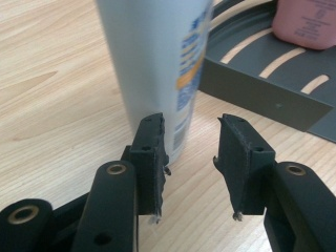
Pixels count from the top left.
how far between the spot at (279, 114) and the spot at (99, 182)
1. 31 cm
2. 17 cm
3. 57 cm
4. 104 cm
2. 17 cm
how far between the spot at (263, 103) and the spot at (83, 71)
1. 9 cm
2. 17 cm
2. 17 cm
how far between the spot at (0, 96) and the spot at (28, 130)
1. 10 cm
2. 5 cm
2. 5 cm
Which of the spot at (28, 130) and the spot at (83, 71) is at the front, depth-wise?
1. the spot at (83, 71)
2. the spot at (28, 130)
2. the spot at (28, 130)
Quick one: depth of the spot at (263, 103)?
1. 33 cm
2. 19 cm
2. 19 cm
